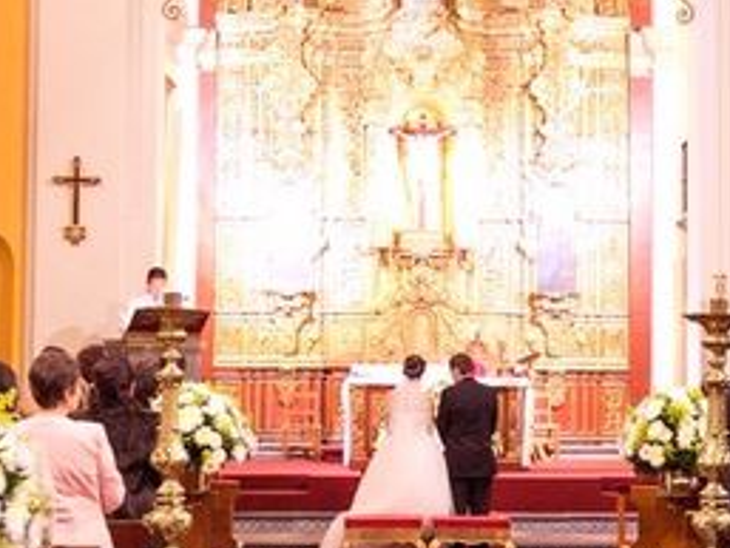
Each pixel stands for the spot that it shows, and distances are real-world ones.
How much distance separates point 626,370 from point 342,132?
4.23 metres

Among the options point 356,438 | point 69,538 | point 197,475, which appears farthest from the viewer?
point 356,438

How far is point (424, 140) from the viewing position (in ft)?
66.2

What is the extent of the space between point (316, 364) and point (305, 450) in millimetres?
1005

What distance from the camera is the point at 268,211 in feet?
66.9

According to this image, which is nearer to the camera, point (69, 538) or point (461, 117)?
point (69, 538)

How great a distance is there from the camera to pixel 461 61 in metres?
20.5

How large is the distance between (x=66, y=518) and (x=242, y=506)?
9431 millimetres

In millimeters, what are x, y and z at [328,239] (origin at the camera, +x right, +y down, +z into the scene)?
(-416, -386, 20329)

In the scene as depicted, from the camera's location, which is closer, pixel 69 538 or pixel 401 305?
pixel 69 538

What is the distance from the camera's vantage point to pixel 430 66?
20343mm

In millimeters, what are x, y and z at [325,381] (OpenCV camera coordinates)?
(-441, 1204, 19918)

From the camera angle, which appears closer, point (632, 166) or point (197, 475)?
point (197, 475)

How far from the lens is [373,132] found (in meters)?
20.4

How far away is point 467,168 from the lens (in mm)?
20331

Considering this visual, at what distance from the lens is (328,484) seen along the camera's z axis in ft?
53.6

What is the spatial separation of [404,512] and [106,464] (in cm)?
708

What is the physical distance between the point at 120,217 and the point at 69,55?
4.62 ft

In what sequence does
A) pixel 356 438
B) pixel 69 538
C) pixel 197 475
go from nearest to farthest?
pixel 69 538
pixel 197 475
pixel 356 438

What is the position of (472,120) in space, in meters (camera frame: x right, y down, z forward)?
(1.23, -1.75, 20.40)

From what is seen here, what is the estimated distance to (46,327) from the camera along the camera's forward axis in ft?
47.9

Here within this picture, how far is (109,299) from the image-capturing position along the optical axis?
1462 cm

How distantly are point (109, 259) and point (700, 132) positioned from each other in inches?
198
